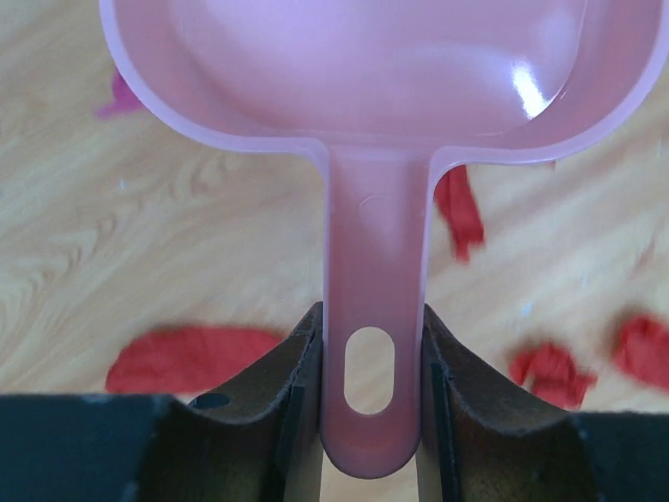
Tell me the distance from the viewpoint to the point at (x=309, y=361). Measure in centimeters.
About 9.4 cm.
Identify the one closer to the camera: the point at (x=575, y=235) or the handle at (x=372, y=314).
The handle at (x=372, y=314).
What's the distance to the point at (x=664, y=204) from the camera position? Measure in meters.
About 0.238 m.
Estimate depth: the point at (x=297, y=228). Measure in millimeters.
About 260 mm.
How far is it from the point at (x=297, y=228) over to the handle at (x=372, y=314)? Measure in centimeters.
About 15.4 cm.
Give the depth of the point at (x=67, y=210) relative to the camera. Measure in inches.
About 10.6 in.
